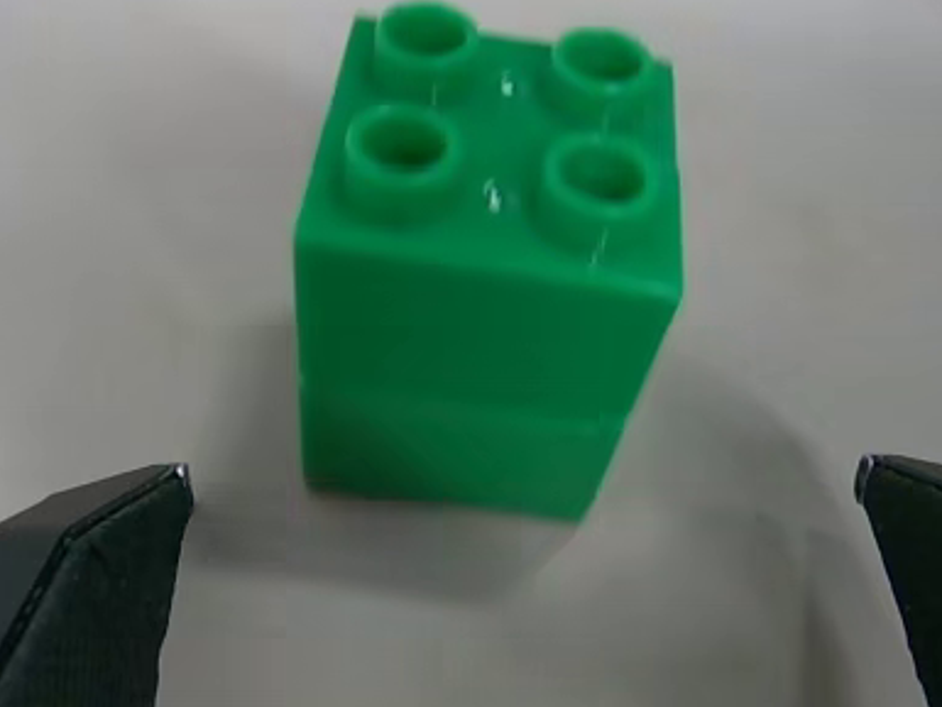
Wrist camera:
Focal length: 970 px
what depth is the green cube at pixel 488,228 at
[cm] Leave out the unit.
Answer:
7.7
gripper aperture needed for the green cube at pixel 488,228, in cm? Leave out the unit.
Answer:
3.1
